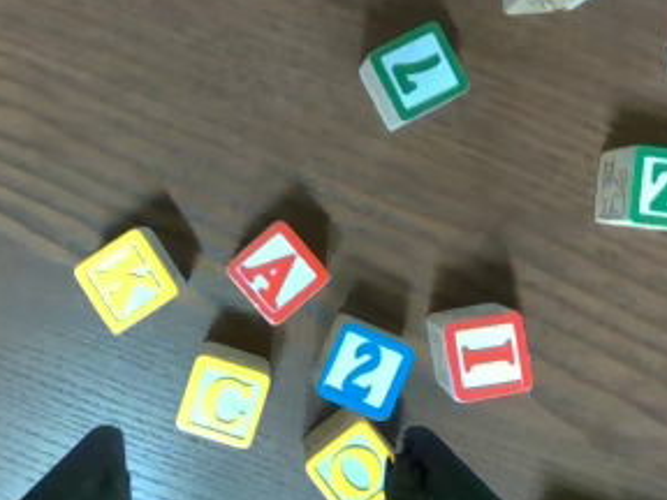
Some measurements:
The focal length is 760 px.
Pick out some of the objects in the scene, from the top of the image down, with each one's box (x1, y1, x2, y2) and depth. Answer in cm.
1. green letter block: [359, 23, 468, 130]; 28.6 cm
2. yellow letter block: [74, 227, 181, 333]; 28.5 cm
3. yellow letter block: [176, 343, 271, 449]; 28.4 cm

